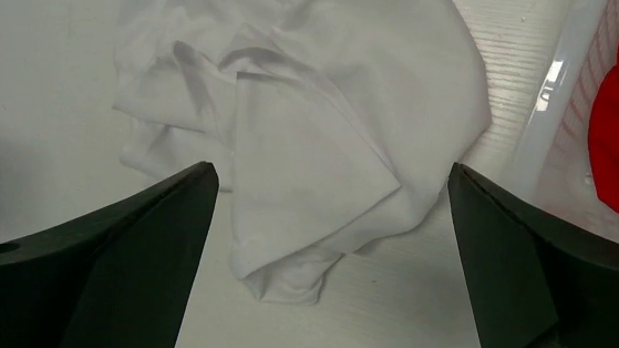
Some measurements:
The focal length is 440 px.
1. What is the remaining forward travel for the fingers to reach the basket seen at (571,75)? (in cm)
4.9 cm more.
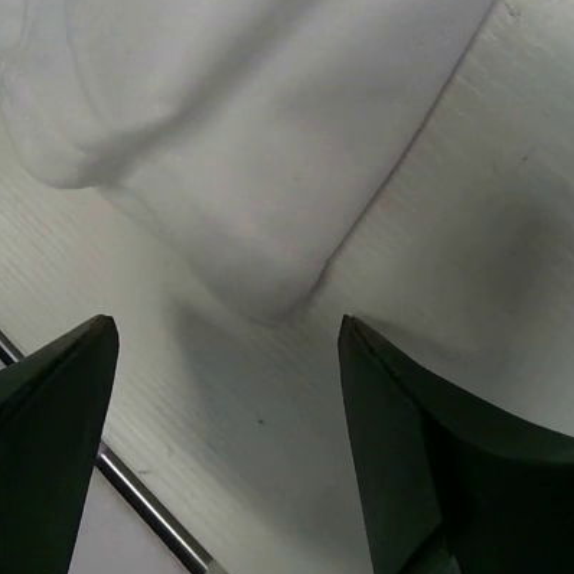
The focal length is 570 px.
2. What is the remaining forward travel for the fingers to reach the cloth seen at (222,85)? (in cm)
4.7 cm more.
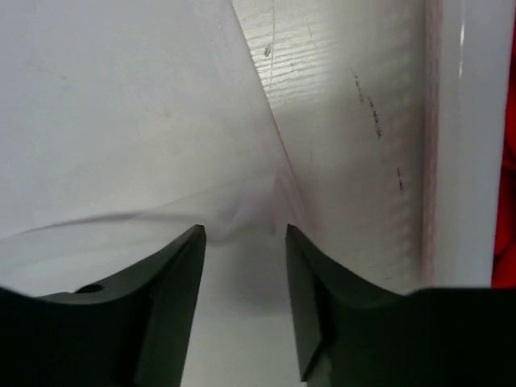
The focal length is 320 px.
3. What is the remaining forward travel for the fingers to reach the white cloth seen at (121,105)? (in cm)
6.8 cm more.
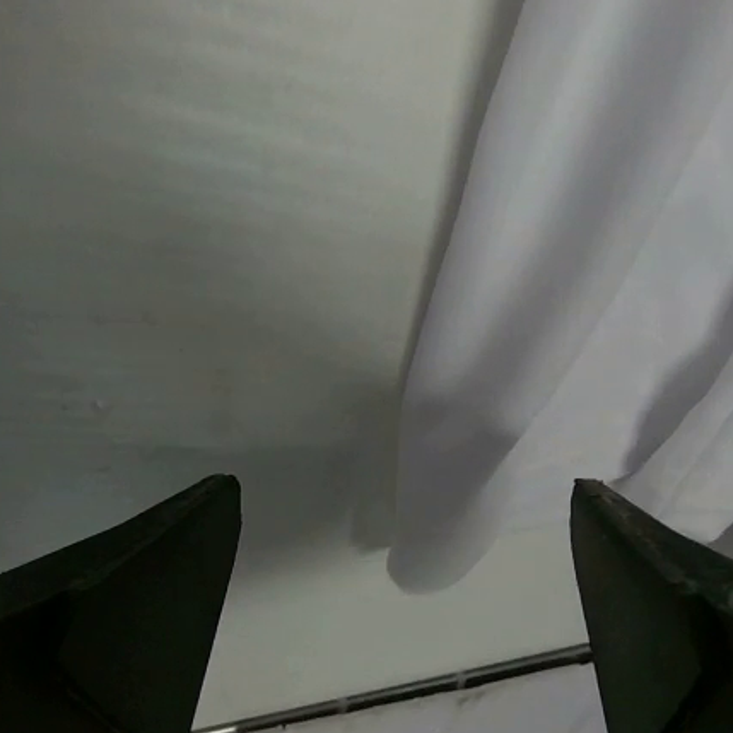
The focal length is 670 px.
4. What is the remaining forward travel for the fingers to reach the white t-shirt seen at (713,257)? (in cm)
6.7 cm more.
